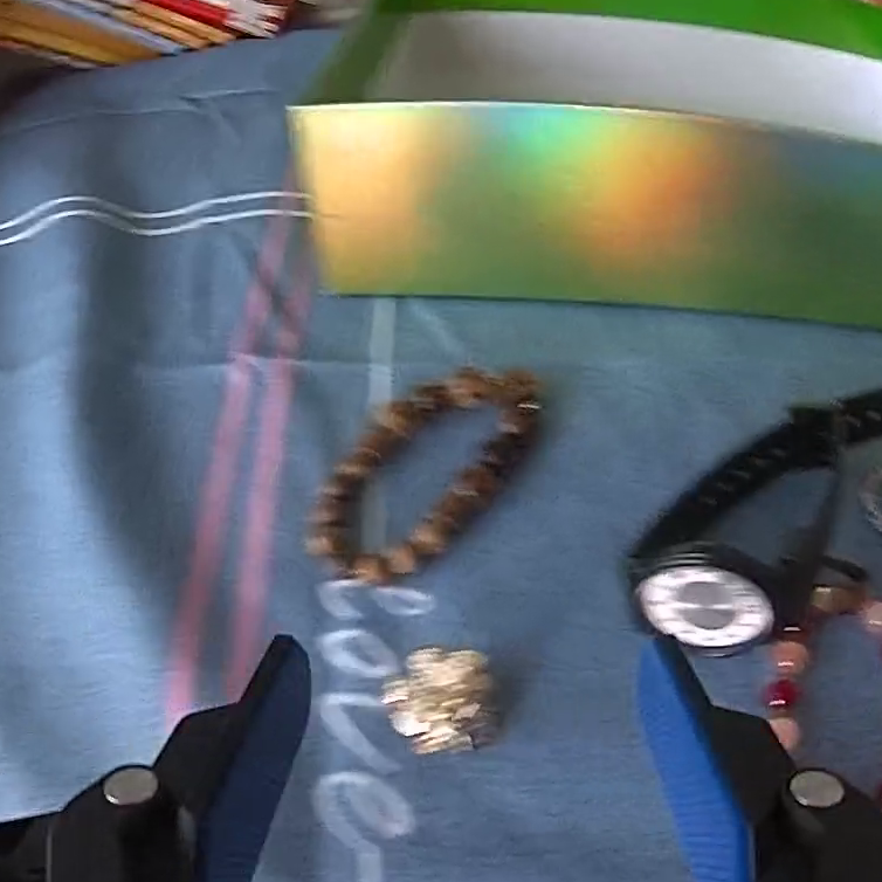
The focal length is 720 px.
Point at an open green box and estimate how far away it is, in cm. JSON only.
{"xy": [659, 215], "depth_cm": 20.2}
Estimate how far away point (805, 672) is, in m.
0.156
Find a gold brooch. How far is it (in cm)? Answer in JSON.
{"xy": [445, 701], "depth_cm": 14.7}
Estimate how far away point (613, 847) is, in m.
0.134
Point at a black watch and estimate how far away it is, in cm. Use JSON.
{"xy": [717, 590], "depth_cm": 14.5}
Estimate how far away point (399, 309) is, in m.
0.237
